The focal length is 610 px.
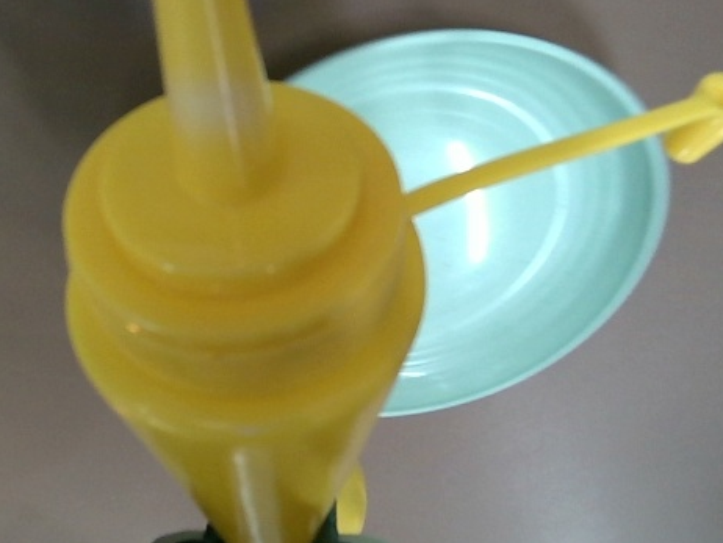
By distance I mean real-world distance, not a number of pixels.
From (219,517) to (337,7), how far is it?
6.39 inches

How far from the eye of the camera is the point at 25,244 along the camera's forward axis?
0.245 m

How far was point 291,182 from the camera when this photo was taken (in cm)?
6.9

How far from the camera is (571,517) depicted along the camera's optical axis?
0.511m

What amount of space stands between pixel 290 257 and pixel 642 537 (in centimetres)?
62.1

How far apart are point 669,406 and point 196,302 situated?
42.1cm

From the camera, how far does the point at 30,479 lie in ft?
1.176

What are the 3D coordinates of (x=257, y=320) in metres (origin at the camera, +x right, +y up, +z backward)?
(-0.011, -0.005, -0.066)

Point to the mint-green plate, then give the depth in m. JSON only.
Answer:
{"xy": [523, 273], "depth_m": 0.291}

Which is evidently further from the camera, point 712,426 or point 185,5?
point 712,426

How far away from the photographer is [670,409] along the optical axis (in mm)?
414

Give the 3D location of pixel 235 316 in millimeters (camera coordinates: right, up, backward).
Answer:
(-14, -5, -65)

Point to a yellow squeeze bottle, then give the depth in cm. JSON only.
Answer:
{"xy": [240, 320], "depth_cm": 6.5}

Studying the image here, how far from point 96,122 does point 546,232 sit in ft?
0.632

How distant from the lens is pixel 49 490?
0.370m

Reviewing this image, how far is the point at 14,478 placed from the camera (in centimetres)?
35.5

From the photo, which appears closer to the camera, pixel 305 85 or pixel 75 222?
pixel 75 222

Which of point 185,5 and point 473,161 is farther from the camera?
point 473,161

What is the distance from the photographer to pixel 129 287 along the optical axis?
6.5 cm
